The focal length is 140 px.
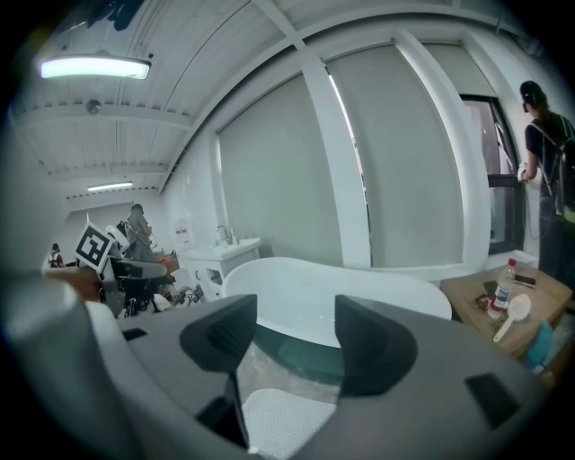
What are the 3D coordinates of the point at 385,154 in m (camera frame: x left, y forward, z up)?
(-0.724, 0.844, 0.578)

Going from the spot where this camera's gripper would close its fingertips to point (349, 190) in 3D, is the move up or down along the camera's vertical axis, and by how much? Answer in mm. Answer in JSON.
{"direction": "up", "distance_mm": 332}

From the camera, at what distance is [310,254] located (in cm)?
128.9

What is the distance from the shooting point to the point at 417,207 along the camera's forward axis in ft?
2.614

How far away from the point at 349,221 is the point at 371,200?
27.1 centimetres

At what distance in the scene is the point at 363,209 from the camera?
2.880ft

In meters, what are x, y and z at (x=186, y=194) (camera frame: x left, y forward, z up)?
(2.115, 2.274, 0.691)

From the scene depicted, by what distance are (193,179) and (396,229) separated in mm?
2948

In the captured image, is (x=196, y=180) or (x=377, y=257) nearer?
(x=377, y=257)

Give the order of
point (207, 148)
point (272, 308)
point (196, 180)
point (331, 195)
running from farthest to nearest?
point (196, 180) > point (207, 148) > point (331, 195) > point (272, 308)

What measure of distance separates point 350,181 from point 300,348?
3.325 feet

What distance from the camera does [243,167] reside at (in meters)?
1.577

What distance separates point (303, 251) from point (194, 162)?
2.405m

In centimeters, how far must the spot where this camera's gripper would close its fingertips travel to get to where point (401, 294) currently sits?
94.7

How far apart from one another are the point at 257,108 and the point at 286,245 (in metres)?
1.718

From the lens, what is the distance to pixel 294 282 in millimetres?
1092

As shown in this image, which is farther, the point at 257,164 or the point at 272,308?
the point at 257,164

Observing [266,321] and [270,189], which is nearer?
[266,321]

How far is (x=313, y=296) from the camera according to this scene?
3.325 ft

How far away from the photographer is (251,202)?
62.54 inches

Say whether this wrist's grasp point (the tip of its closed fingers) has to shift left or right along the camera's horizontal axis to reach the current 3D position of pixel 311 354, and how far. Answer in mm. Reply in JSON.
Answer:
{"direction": "right", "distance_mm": 87}

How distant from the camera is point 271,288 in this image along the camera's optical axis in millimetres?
1058

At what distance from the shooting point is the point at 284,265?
1165 mm

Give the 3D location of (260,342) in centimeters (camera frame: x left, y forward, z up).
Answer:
(16.8, 58.3, -60.3)

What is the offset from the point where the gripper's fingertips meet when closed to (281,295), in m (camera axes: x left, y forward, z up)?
(0.078, 0.954, -0.499)

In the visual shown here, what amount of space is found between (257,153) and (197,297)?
6.079ft

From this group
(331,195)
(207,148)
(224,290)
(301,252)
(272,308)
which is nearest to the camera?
(224,290)
